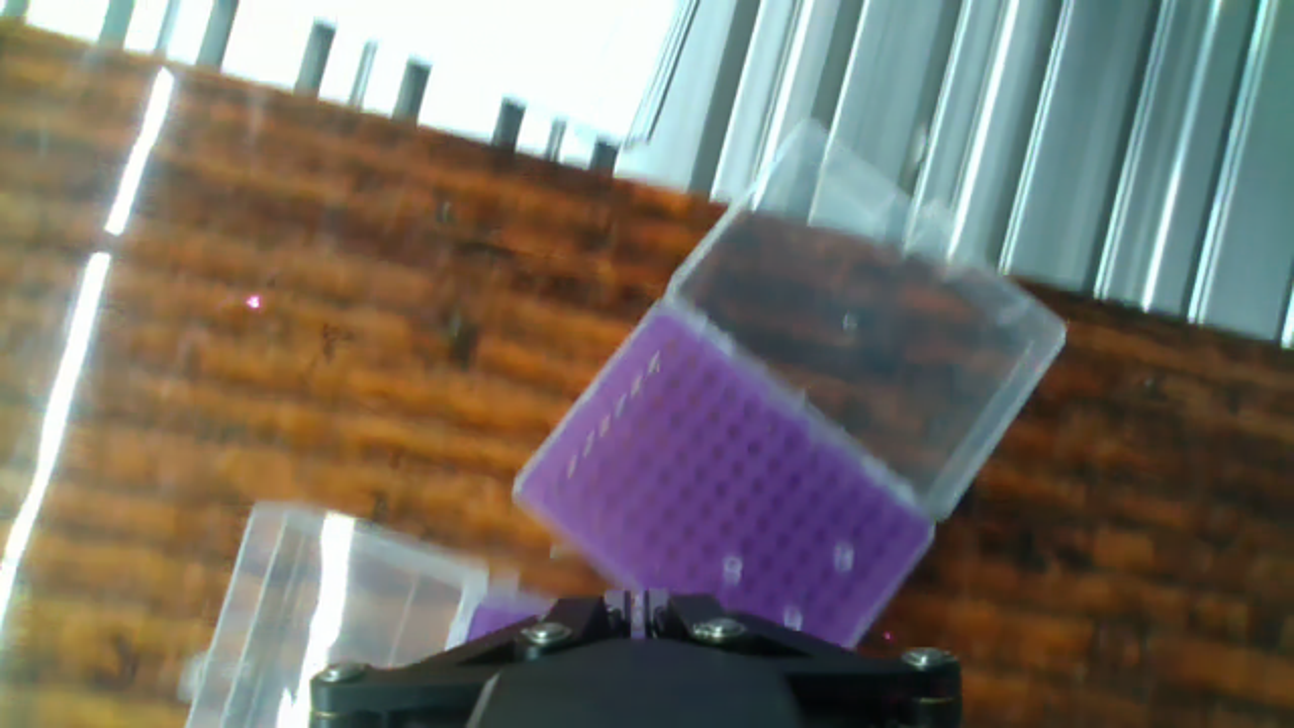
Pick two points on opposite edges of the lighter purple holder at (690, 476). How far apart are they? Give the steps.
True span ≈ 12.3 cm
Opposite edges: (587, 391), (868, 622)
Span in pixels = √((868 − 587)² + (622 − 391)²) = 364 px
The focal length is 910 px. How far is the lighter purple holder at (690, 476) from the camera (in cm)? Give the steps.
Distance = focal length × true span ÷ span in pixels = 910 × 12.3 ÷ 364 = 30.8 cm
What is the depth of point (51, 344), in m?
0.353
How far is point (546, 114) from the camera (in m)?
0.361
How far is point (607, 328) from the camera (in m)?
0.358
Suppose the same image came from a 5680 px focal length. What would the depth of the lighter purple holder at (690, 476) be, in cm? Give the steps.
Distance = focal length × true span ÷ span in pixels = 5680 × 12.3 ÷ 364 = 191.9 cm
